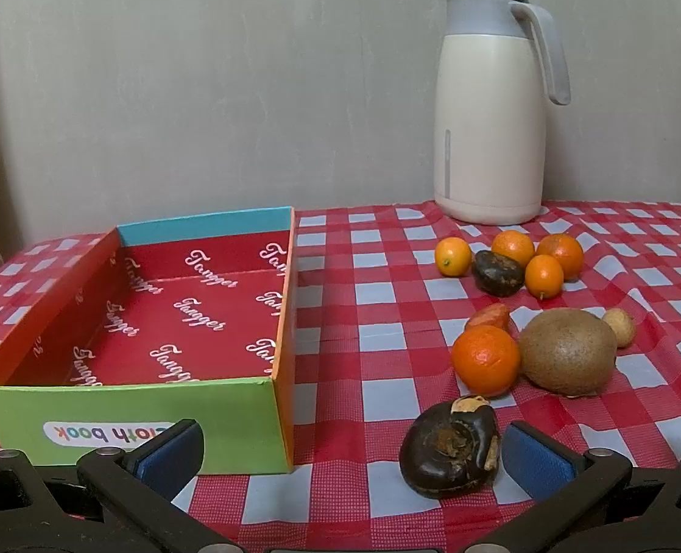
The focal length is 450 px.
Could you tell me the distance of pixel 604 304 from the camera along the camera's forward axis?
31.4cm

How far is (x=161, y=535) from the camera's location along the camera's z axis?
6.2cm

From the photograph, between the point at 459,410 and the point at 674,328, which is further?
the point at 674,328

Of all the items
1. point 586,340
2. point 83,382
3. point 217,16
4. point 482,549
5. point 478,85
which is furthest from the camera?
point 217,16

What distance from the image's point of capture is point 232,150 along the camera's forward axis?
57.8 cm

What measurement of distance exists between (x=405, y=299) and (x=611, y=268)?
0.187m

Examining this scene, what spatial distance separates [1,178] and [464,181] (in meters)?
0.681

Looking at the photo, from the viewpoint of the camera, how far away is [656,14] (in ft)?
1.557

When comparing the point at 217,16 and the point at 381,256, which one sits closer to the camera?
the point at 381,256

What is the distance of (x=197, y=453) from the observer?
0.415ft

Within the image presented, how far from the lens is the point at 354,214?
1.754 ft

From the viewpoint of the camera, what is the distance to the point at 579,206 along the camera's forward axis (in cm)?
53.7

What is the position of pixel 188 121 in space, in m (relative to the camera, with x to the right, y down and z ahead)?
(-0.201, -0.209, 0.560)

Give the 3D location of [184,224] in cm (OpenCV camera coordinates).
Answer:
(-13.6, -4.7, 38.1)

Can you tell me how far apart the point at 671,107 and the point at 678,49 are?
0.100 meters

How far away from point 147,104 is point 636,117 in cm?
69.4

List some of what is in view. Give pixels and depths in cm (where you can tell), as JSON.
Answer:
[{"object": "colourful cardboard box", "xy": [130, 423], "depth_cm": 17.5}, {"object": "cream thermos jug", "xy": [494, 106], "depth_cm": 42.3}, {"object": "small tan fruit", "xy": [619, 326]}, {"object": "dark shrivelled fruit", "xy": [448, 451], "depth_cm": 17.6}, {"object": "large kiwi", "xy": [567, 351], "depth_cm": 21.4}]

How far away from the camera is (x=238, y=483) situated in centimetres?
19.1
